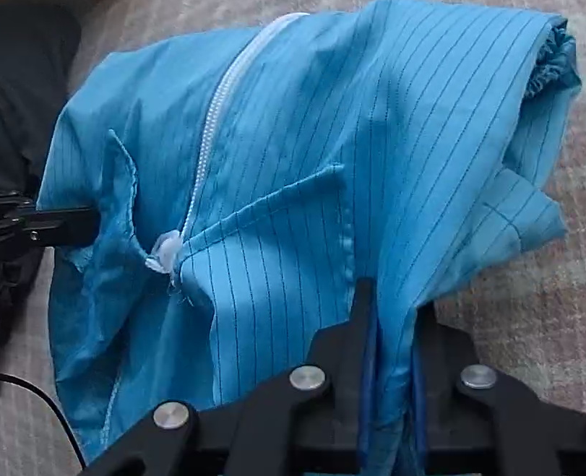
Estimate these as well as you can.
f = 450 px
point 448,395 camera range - 0.077 meters.
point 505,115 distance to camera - 0.093 meters.
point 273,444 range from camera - 0.068 meters.
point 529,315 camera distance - 0.162 meters.
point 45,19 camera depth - 0.437 meters.
